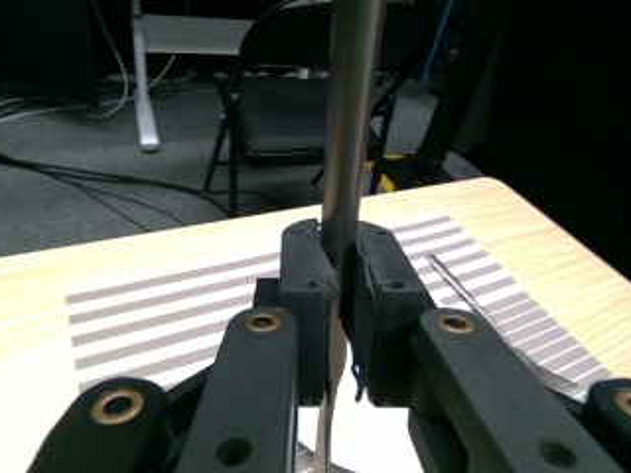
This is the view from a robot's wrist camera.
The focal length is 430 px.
[request] How far is pixel x=562, y=200 from pixel x=93, y=172? In centimeters, please.
[reply] 157
[request] What's the z-distance of pixel x=93, y=172 from the camera? In centimeters, please.
[reply] 154
[request] From this vantage point, how far off is pixel x=121, y=85? In centimeters, please.
[reply] 207
[request] How far is pixel x=562, y=200 from me, looking through this camera? In centimeters, please.
[reply] 127
[request] distance from pixel x=480, y=24 to pixel x=464, y=192? In centimeters, please.
[reply] 101
[request] How far does the camera sit from pixel x=438, y=148? In centimeters, please.
[reply] 165
[request] Compute the depth of pixel x=480, y=24 in camera coordinates. In centimeters, please.
[reply] 137
[request] Find the depth of pixel x=464, y=192. In centimeters, please.
[reply] 62
